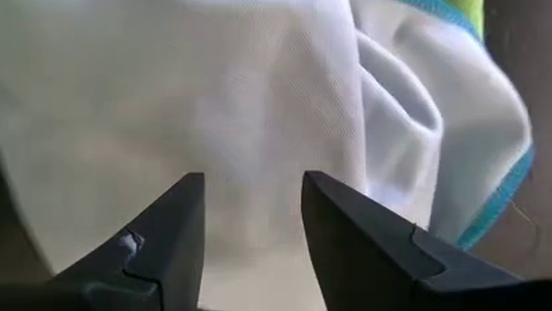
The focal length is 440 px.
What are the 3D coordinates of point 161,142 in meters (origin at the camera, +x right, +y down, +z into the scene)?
(-0.030, -0.003, 0.111)

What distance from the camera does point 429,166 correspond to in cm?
14.8

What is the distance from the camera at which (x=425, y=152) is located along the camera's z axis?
14.2 centimetres

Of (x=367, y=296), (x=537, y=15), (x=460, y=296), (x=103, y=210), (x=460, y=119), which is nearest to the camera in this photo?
(x=460, y=296)

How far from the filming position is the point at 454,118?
17.4 centimetres

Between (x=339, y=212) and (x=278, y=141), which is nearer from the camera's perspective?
(x=339, y=212)

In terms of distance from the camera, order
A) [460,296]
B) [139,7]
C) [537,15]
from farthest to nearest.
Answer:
[537,15], [139,7], [460,296]

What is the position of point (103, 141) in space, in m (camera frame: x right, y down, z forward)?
(-0.046, -0.004, 0.113)

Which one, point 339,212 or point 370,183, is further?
point 370,183

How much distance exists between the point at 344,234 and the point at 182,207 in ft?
0.100

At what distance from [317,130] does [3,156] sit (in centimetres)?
9.4

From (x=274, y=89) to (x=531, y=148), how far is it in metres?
0.118

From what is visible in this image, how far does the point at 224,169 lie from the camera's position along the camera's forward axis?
115 millimetres

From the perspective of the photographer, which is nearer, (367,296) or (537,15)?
(367,296)

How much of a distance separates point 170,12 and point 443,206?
0.130 metres

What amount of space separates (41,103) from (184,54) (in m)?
0.044

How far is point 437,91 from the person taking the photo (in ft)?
0.554

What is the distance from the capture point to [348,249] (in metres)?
0.083

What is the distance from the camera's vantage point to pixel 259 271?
133mm

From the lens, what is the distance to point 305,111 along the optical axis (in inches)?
4.60

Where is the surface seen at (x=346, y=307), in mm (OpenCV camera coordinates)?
(13, 28, 87)

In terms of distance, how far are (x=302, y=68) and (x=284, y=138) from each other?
0.062 feet

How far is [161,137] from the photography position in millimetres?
111
